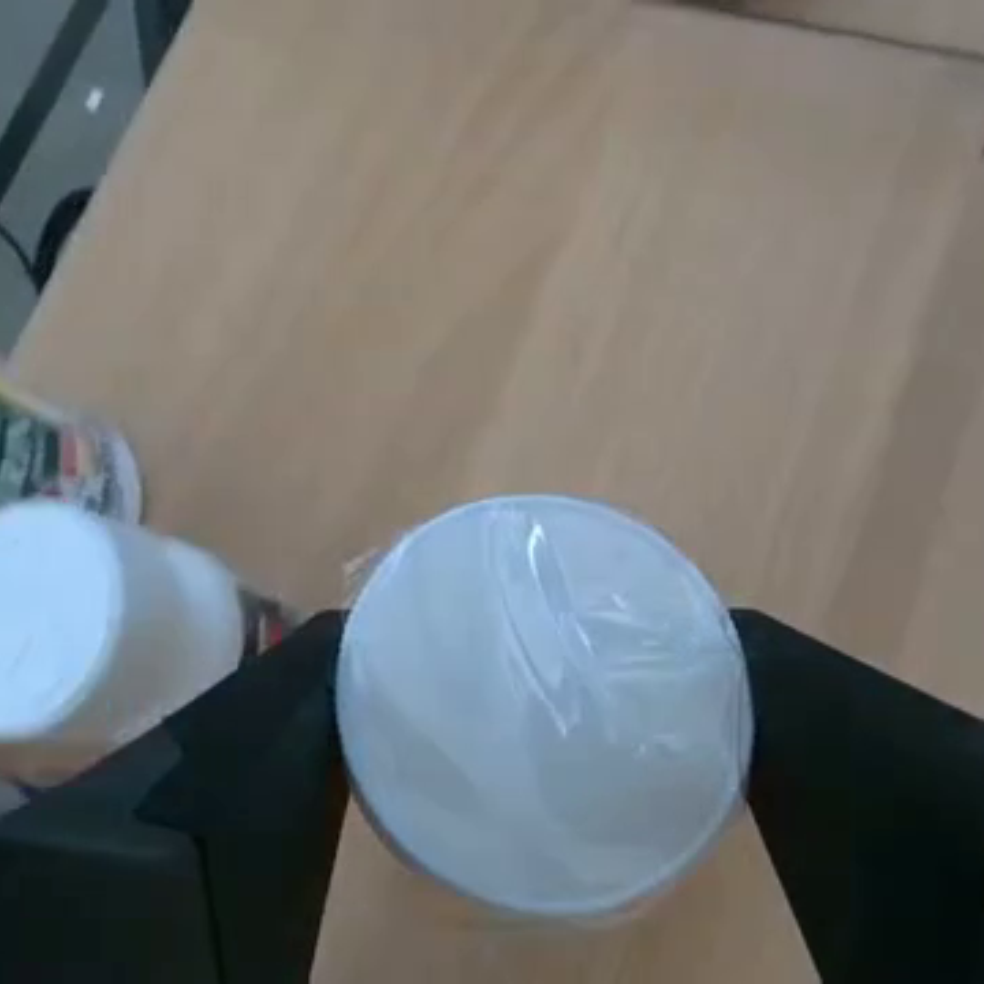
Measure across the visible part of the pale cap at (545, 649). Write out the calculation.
Physical span ~ 4.2 cm
Edge pixels: (545, 496), (545, 914)
Span in the image = 914 - 496 = 418 px
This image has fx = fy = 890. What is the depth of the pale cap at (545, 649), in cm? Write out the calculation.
Depth = focal length * physical span / span in the image = 890 * 4.2 / 418 = 8.9 cm
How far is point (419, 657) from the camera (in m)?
0.092
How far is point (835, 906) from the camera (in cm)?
8.0
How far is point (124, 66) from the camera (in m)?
1.522
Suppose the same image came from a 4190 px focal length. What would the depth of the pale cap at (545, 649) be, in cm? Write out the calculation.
Depth = focal length * physical span / span in the image = 4190 * 4.2 / 418 = 42.1 cm
